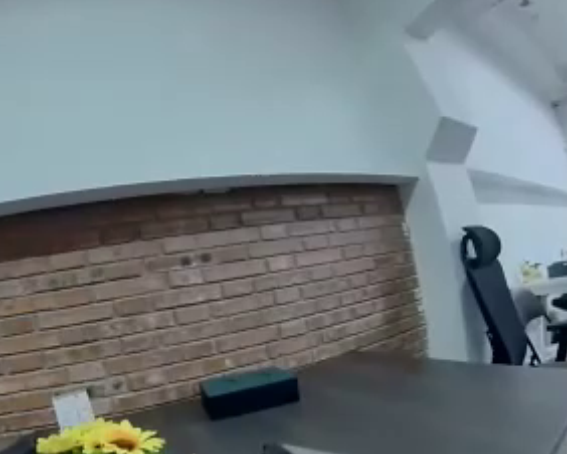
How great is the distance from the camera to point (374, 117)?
146.6cm

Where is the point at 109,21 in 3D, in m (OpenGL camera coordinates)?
(-0.524, 0.774, -0.909)

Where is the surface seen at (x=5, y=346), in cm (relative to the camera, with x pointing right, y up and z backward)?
(-74.3, -31.0, -54.7)

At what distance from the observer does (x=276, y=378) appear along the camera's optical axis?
75.3cm

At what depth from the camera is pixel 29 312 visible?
61.7 cm

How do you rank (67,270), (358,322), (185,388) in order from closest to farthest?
(67,270), (185,388), (358,322)

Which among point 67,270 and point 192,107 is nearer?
point 67,270

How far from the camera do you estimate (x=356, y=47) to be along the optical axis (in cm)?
160.9

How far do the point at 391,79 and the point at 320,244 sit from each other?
921 millimetres

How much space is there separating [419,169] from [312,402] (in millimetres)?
1177

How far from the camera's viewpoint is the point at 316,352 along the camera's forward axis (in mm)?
1115

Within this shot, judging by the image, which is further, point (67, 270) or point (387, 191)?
point (387, 191)

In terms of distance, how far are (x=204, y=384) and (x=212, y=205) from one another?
584mm

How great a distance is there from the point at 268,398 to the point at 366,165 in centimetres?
97.0

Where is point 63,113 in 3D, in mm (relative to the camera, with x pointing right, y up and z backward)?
(-588, 369, -724)

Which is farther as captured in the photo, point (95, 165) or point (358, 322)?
point (358, 322)

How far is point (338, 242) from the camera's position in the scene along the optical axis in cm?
130.5

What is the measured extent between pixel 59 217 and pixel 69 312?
0.296 m

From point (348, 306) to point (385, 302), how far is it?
22.1cm

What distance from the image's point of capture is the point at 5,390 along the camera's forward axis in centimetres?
50.8

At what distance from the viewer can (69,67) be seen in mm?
777

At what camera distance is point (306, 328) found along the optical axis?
3.656 ft

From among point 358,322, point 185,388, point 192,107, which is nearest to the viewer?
point 185,388
